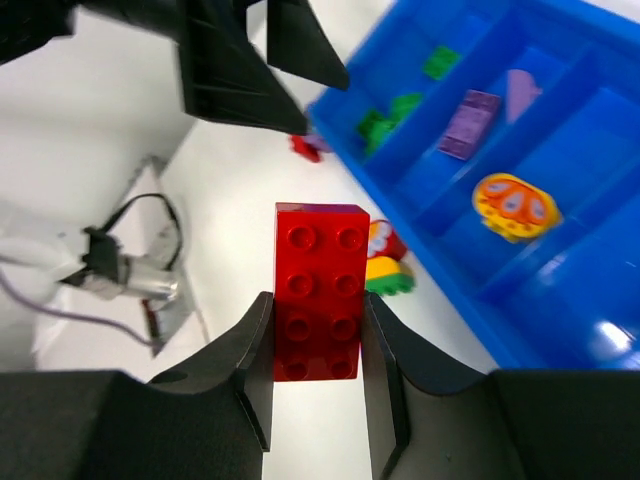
Horizontally in the photo, is the path from the red lego near (321, 239) to the purple lego near (472, 120) to the right or to the left? Answer: Right.
To bring the red lego near (321, 239) to the blue tray near (554, 300), should the robot move it toward the left or the right side of the image? Answer: Right.
Looking at this image, is the purple lego near (472, 120) too wide for a gripper whose fingers open to 6 centimetres? True or false? Answer: False.
If a person carried the blue tray near (554, 300) to the red lego near (321, 239), would they be moving it farther from the camera or closer to the camera? Answer: Closer.
Compared with the red lego near (321, 239), is the purple lego near (472, 120) closer to the camera or farther from it? Answer: Farther.
Compared to the purple lego near (472, 120), is the red lego near (321, 239) down or up on screen? Answer: Down.
relative to the blue tray near (554, 300), is the purple lego near (472, 120) down or up in the photo Answer: Up.
